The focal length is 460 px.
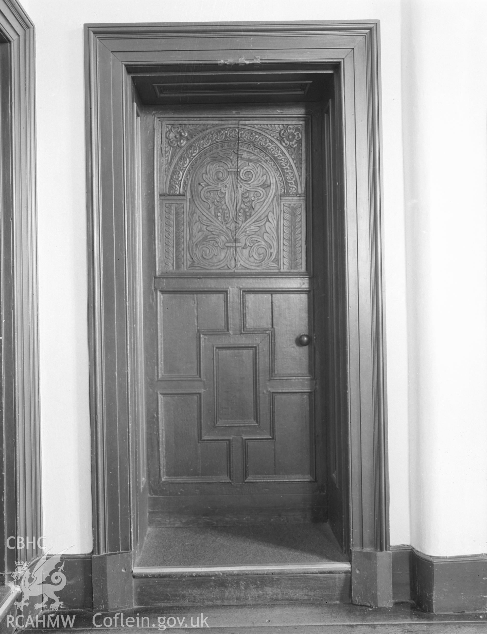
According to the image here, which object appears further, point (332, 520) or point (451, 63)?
point (332, 520)

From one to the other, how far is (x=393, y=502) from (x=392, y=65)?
77.6 inches

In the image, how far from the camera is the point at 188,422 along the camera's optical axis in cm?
248

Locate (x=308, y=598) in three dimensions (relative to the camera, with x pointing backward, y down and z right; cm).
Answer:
(-206, 125, 29)

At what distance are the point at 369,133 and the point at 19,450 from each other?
204 cm

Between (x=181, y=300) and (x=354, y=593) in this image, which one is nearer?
(x=354, y=593)

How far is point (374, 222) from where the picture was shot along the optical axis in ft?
6.77

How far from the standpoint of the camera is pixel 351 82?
2.06 m

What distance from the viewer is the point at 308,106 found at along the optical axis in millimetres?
2455

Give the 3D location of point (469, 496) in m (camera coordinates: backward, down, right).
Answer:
(-2.02, 0.78, 0.99)

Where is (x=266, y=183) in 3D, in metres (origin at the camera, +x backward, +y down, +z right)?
(-2.46, -0.71, 0.12)

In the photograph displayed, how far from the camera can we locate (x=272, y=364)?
8.20ft

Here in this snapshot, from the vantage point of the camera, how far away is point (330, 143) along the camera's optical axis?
2.29 metres

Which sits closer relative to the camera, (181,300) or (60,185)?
(60,185)

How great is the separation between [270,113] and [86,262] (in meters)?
1.25

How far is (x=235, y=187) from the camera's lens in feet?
8.05

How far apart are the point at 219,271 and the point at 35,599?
5.62 ft

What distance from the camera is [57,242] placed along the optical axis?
205 centimetres

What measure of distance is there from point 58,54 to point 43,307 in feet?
3.66

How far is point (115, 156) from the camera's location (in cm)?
204

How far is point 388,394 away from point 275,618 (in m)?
1.07
